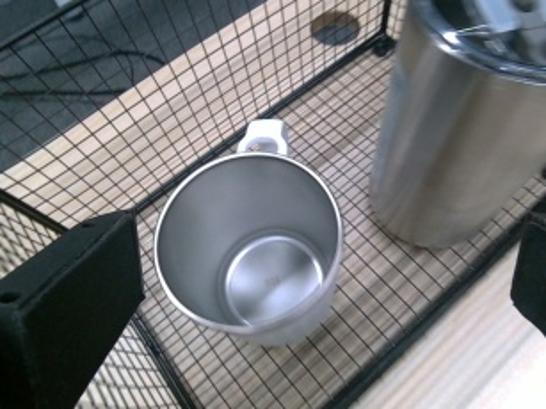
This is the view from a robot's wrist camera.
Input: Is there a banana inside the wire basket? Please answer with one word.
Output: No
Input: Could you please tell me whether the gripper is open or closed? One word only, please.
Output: Open
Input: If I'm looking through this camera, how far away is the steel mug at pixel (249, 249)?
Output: 27.2 cm
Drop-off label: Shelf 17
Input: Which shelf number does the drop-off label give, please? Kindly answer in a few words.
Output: Shelf 17
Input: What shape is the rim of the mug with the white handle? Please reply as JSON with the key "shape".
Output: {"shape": "round"}
